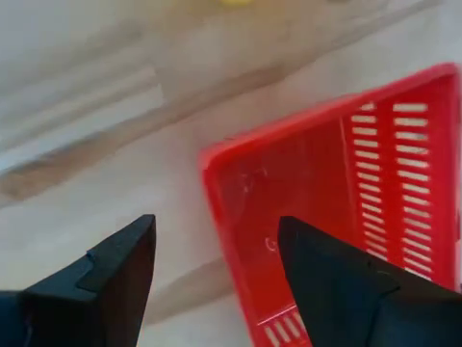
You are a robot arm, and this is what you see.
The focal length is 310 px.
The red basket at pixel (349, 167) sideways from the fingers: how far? For the red basket at pixel (349, 167): 8.4 centimetres to the right.
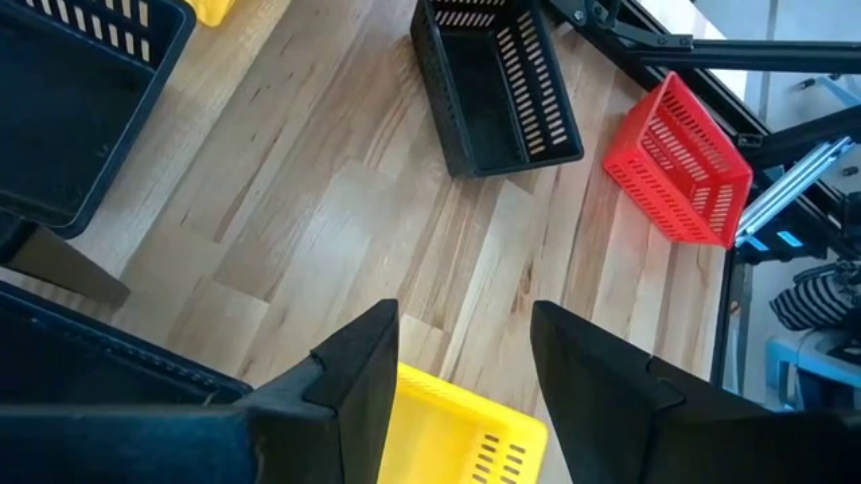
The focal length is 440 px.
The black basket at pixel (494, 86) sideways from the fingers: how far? For the black basket at pixel (494, 86): 4.4 centimetres to the right.
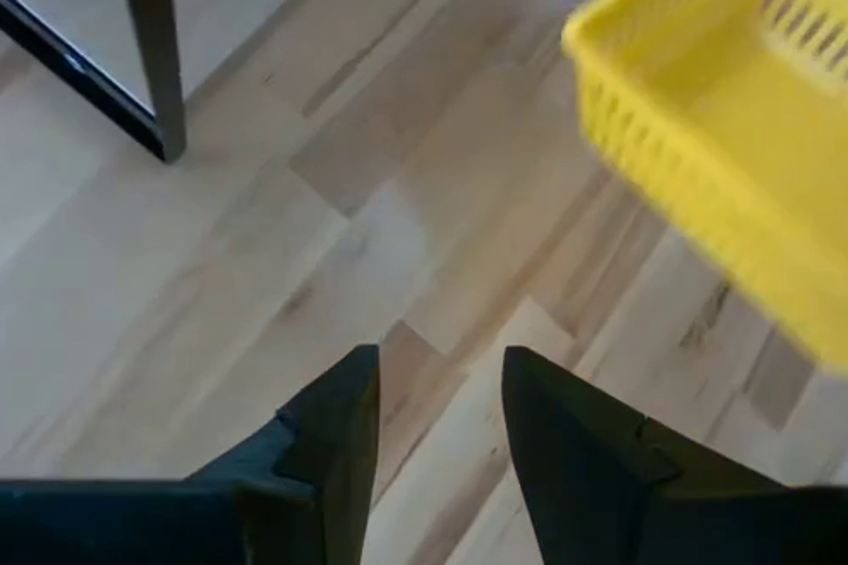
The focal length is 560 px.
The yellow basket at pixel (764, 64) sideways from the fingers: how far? For the yellow basket at pixel (764, 64): 17.6 centimetres to the right.
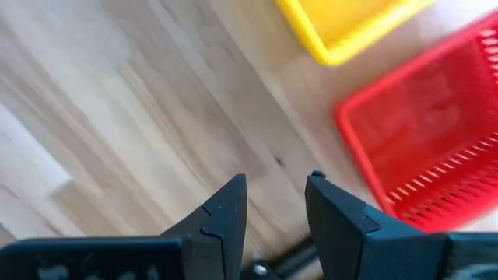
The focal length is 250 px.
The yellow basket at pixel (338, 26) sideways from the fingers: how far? For the yellow basket at pixel (338, 26): 7.2 centimetres to the right.
